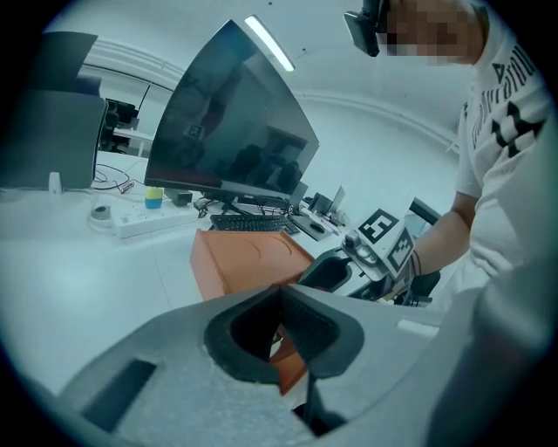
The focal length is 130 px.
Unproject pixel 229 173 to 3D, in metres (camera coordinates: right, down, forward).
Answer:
(-0.143, -0.137, 0.348)

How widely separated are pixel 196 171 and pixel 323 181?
254.7 centimetres

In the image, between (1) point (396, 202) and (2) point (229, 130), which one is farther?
(1) point (396, 202)

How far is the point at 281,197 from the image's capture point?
2.136 feet

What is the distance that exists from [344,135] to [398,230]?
2.907 metres

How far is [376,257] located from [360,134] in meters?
2.905

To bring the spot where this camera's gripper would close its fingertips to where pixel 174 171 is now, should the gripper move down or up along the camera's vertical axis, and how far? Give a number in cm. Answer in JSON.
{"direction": "up", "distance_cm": 16.1}

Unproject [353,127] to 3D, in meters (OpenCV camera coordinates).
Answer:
(1.455, -1.860, 2.087)

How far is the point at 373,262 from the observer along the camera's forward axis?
16.3cm

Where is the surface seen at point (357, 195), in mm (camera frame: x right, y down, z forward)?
(1400, -478, 2148)

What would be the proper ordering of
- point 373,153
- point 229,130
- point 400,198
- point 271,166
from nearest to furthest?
point 229,130, point 271,166, point 400,198, point 373,153

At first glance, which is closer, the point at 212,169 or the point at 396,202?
the point at 212,169

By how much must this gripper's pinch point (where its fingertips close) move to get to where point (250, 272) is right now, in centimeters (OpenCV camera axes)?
(-5.5, 2.9, 9.1)

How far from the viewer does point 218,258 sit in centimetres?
19.0

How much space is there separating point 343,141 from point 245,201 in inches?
101.81

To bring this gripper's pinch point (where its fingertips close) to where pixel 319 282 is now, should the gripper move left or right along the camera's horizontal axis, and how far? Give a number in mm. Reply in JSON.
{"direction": "right", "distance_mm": 65}

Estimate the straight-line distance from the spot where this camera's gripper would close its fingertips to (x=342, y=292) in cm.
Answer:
10.6

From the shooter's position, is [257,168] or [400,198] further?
[400,198]

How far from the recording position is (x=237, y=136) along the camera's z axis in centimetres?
29.6

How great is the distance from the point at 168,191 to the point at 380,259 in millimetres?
535

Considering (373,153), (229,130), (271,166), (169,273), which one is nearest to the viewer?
(169,273)

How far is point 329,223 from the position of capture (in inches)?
59.64

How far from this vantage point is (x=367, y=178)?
2.042m

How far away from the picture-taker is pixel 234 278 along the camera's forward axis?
0.175 m

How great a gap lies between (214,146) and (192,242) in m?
0.236

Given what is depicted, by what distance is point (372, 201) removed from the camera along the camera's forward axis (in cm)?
201.4

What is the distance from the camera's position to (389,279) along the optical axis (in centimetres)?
15.2
